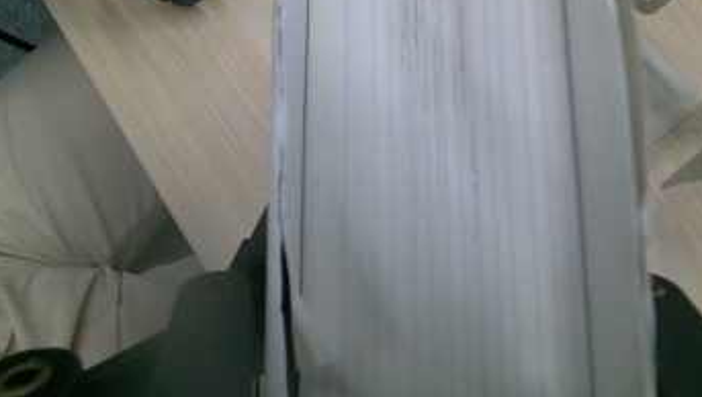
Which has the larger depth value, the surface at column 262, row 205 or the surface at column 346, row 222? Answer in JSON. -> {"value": "surface at column 262, row 205"}
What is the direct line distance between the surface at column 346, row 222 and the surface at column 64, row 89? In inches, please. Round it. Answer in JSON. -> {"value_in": 16}
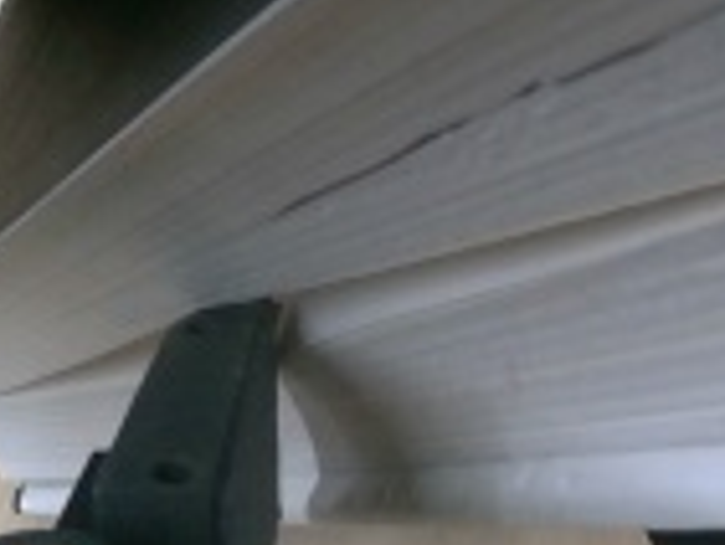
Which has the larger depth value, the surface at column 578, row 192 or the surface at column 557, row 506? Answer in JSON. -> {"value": "surface at column 557, row 506"}
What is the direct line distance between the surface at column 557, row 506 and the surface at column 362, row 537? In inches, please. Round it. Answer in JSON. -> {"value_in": 4}
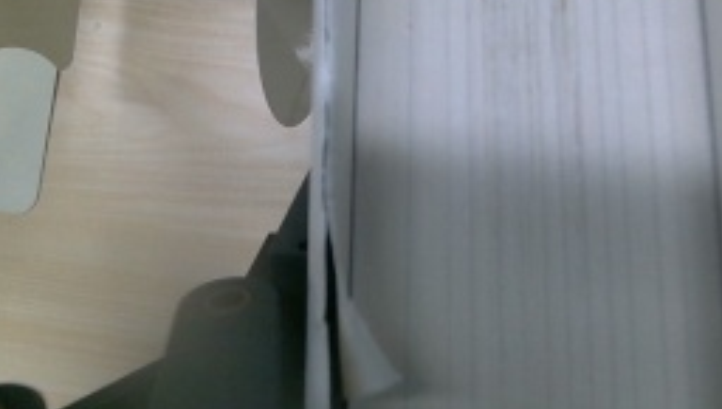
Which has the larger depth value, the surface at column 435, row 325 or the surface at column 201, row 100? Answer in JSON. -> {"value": "surface at column 201, row 100"}
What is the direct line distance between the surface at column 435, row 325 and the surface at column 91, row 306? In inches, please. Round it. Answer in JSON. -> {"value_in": 11}
